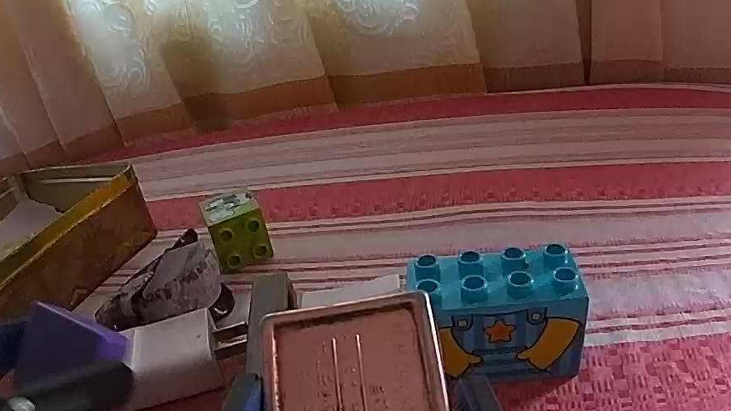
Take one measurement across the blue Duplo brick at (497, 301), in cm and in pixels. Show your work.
Physical span ≈ 4.7 cm
Opposite edges: (494, 252), (504, 380)
Span in pixels = √((504 − 494)² + (380 − 252)²) = 128 px
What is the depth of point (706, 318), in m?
0.18
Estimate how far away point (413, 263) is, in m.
0.19
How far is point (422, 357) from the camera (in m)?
0.11
